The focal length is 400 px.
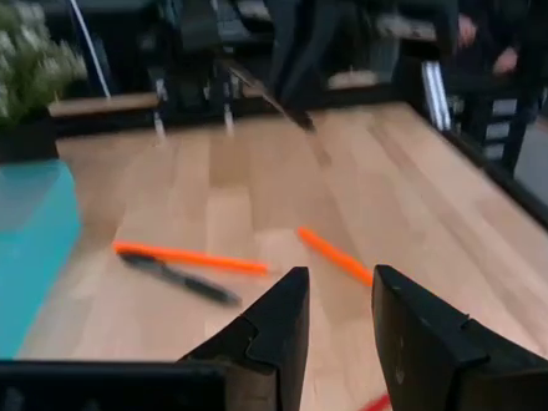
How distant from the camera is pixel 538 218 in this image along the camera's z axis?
0.38 m

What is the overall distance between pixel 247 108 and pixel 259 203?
0.844 feet

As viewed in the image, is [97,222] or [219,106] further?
[219,106]

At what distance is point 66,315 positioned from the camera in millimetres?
336

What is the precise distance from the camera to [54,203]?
0.38 meters

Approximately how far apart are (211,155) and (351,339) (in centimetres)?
34.9

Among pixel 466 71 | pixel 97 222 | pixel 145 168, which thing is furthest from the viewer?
pixel 466 71

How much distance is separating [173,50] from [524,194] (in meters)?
0.50

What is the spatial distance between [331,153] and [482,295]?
283 mm

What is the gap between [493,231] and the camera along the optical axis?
376 millimetres

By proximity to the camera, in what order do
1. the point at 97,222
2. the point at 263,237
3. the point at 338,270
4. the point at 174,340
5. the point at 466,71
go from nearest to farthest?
1. the point at 174,340
2. the point at 338,270
3. the point at 263,237
4. the point at 97,222
5. the point at 466,71

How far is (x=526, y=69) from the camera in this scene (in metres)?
0.67

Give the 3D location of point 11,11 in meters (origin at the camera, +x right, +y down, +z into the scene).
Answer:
(-0.276, -0.205, 0.452)

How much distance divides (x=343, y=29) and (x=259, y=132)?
343 mm

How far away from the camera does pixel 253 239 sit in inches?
15.70

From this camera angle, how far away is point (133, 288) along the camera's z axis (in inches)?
14.02

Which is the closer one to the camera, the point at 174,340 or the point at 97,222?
the point at 174,340

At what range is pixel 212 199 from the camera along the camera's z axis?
46.8 centimetres

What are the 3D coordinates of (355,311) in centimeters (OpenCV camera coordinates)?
(6.4, 8.4, 31.0)

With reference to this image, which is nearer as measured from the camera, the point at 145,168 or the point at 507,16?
the point at 145,168

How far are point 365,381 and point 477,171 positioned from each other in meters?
0.32

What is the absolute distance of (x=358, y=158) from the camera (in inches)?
20.54

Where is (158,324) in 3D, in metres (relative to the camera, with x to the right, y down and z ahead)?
(-0.089, 0.093, 0.319)
